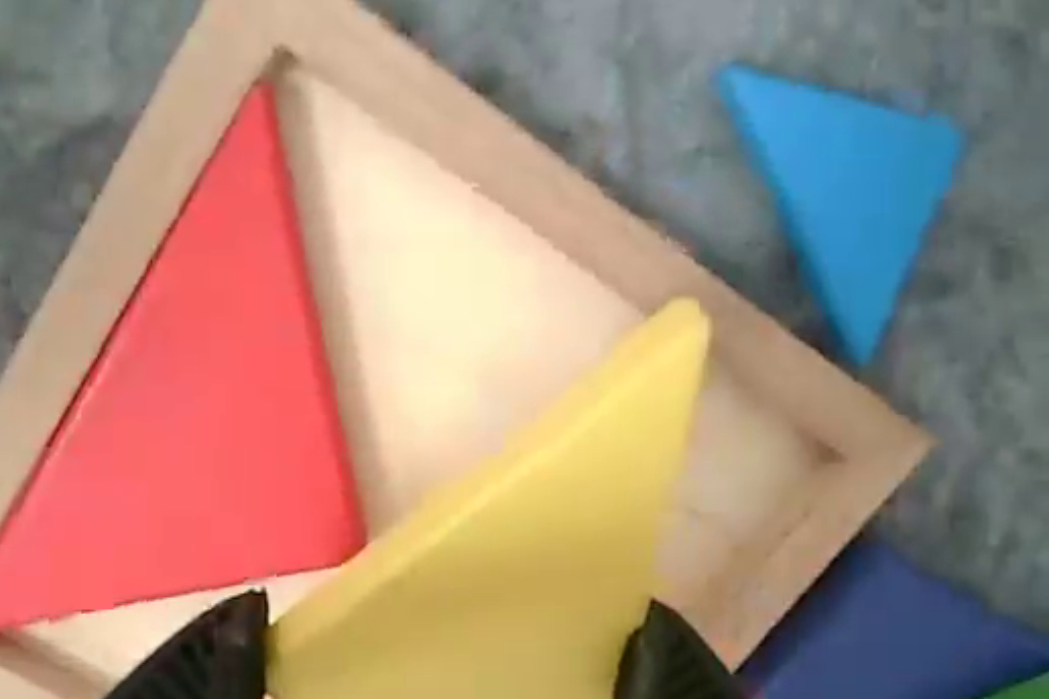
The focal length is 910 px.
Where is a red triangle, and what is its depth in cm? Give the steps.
Pixel: (181, 480)
Endpoints: (100, 356), (357, 501)
Apparent span = √((357 − 100)² + (501 − 356)²) = 295 px
Physical span ≈ 4.5 cm
Distance from the camera = focal length × physical span / apparent span = 910 × 4.5 / 295 = 13.9 cm
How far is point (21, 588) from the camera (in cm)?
14.9
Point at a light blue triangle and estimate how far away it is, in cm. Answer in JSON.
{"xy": [854, 183], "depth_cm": 12.9}
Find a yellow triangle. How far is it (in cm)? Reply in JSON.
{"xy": [511, 641], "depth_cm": 12.3}
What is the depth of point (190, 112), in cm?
13.1
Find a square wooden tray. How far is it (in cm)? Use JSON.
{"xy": [66, 334], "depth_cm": 14.0}
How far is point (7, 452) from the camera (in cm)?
14.4
